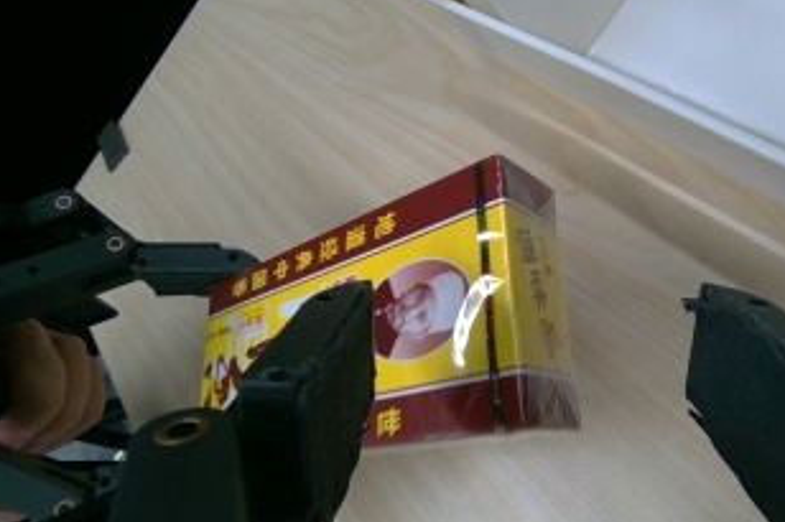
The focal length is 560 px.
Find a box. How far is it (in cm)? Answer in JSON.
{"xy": [449, 248], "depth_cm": 12.0}
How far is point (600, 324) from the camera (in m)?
0.189
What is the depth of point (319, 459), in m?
0.072
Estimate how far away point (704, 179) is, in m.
0.185
